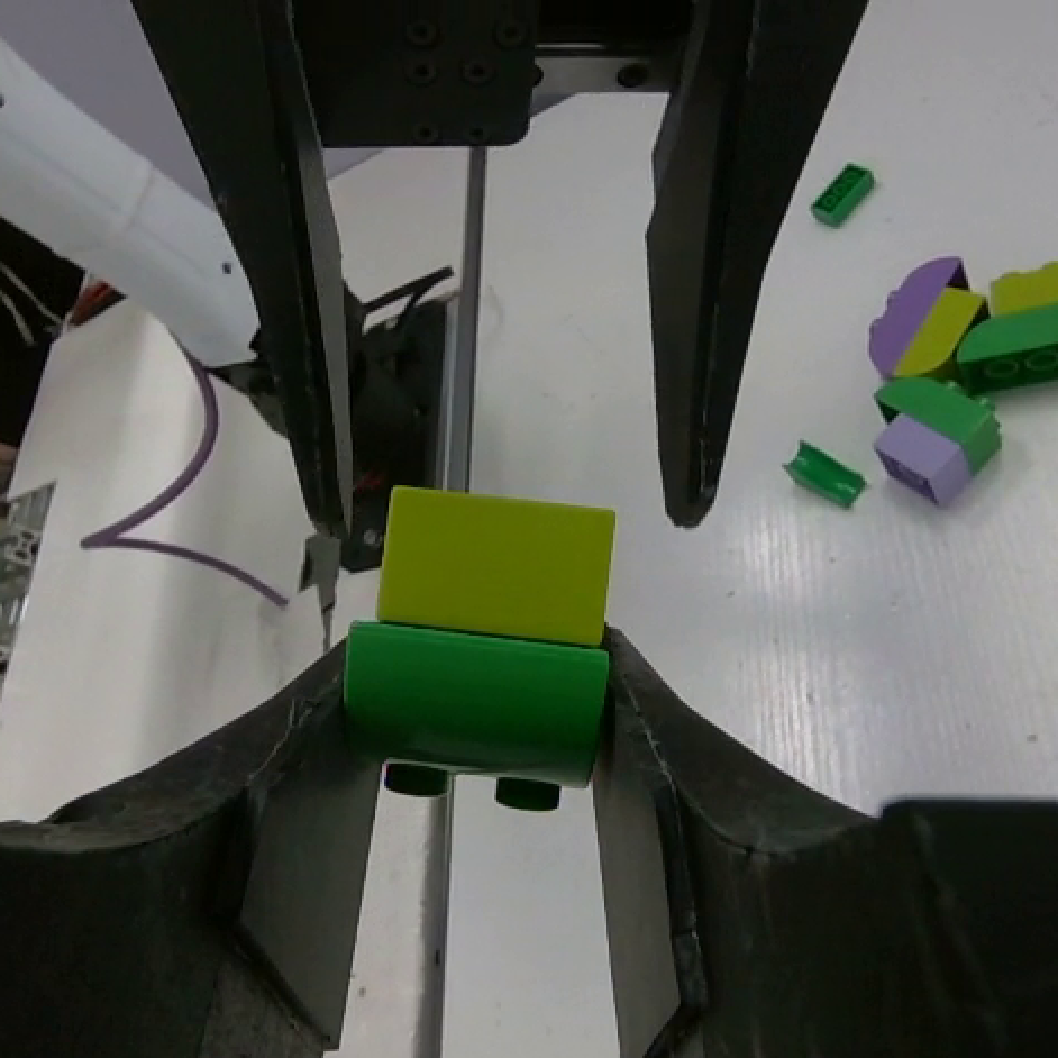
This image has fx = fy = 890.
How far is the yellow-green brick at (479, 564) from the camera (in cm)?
12.0
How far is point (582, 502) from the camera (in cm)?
50.5
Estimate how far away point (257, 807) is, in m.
0.08
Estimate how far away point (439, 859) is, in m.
0.47
